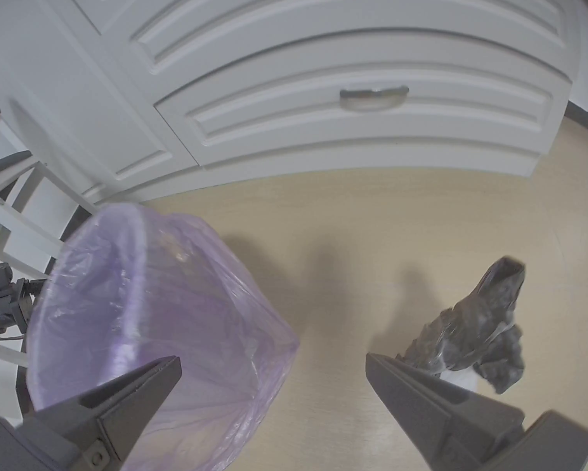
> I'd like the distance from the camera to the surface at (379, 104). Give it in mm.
295 mm.
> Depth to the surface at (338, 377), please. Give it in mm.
234 mm.
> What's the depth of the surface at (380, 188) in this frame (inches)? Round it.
15 in.
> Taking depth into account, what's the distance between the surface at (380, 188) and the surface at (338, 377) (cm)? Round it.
34 cm.
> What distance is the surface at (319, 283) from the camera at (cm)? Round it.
32 cm.
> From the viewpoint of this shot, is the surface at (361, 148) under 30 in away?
Yes.
